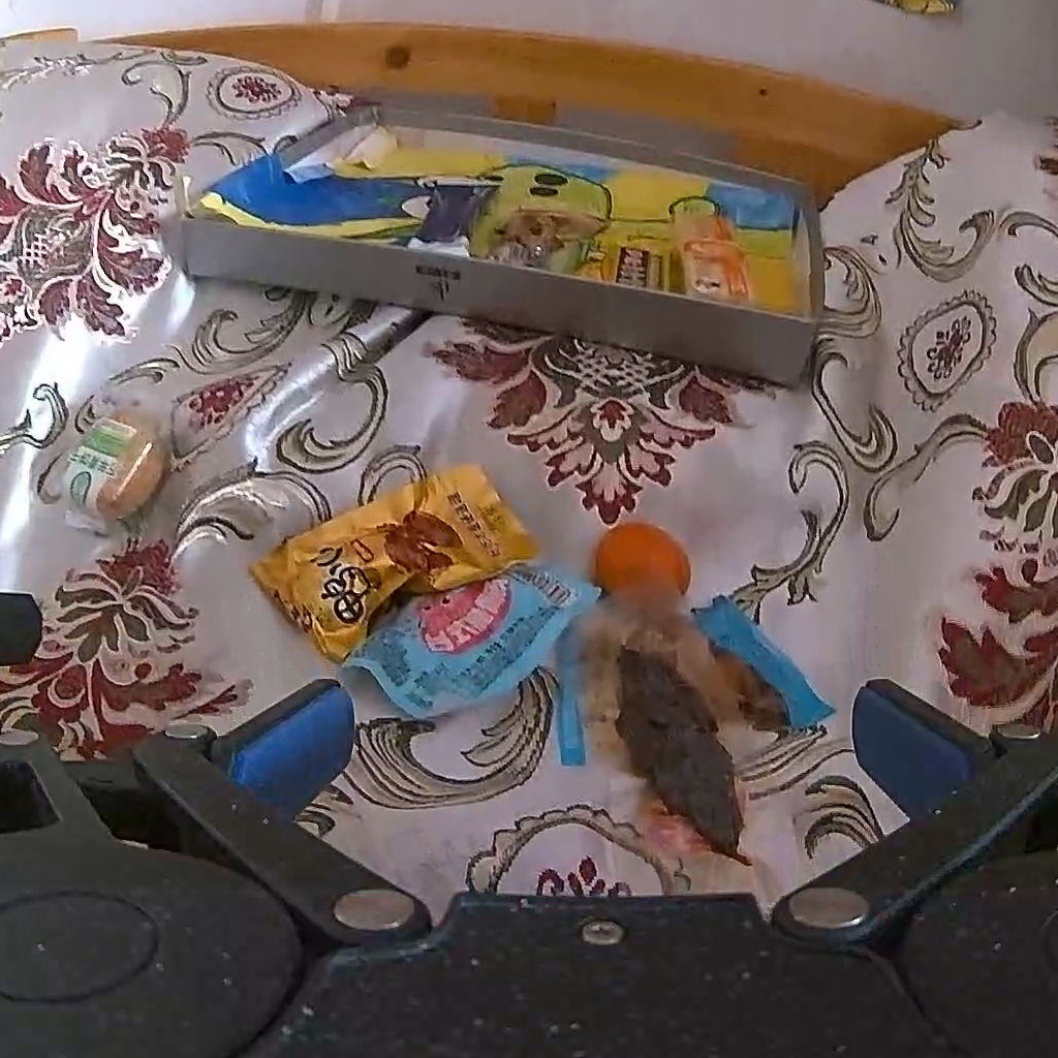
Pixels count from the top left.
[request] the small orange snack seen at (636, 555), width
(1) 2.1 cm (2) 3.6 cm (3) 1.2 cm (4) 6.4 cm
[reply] 2
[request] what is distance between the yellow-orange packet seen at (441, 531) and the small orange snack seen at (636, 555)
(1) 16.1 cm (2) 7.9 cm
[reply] 2
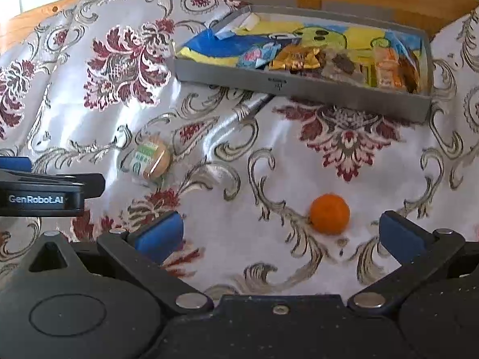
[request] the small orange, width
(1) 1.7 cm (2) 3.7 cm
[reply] 2
